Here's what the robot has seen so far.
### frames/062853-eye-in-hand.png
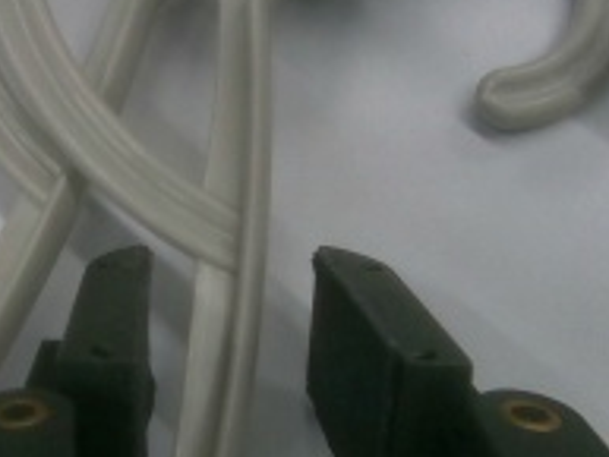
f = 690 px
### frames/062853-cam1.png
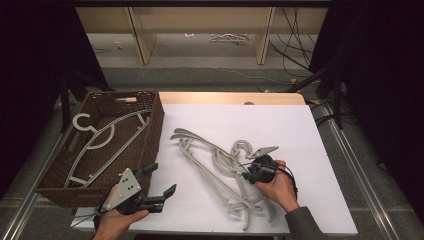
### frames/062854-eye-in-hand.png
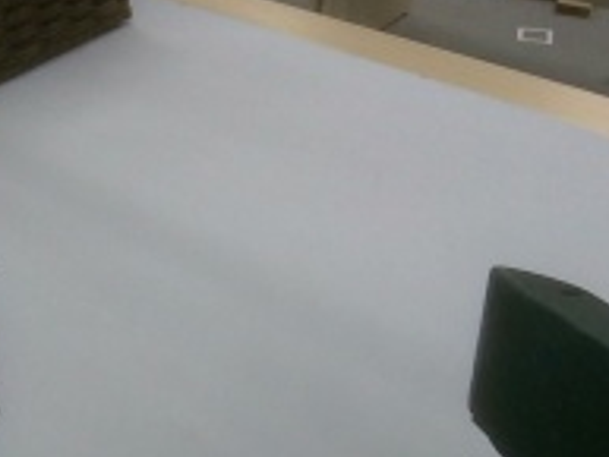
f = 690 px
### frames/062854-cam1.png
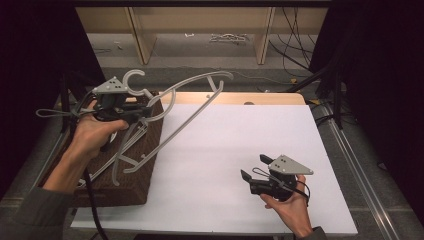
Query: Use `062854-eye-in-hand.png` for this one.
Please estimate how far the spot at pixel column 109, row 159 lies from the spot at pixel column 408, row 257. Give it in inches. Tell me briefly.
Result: Best guess: 6.2 inches.
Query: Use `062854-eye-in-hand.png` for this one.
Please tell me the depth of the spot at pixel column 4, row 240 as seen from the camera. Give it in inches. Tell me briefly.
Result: Somewhere near 11.4 inches.
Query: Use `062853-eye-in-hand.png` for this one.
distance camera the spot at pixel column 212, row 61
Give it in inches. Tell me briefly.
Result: Somewhere near 5.2 inches.
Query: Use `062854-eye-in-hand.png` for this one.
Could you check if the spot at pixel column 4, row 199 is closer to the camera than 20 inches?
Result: Yes
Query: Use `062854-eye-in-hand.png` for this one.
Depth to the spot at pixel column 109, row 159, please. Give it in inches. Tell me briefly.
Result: About 13.8 inches from the camera.
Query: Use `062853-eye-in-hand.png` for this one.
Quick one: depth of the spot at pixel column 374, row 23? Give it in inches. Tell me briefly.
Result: About 5.5 inches from the camera.
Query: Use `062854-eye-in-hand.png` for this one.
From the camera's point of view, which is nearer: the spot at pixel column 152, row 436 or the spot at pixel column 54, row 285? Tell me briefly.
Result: That would be the spot at pixel column 152, row 436.
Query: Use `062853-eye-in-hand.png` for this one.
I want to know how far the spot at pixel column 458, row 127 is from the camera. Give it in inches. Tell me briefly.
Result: It's about 5.3 inches away.
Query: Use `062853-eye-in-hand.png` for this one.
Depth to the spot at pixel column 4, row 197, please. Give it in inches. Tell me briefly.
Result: It's about 4.6 inches away.
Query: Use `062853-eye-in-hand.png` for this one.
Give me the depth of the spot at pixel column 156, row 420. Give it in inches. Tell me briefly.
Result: The depth is 4.2 inches.
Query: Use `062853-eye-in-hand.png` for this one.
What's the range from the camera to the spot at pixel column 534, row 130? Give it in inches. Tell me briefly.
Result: 5.3 inches from the camera.
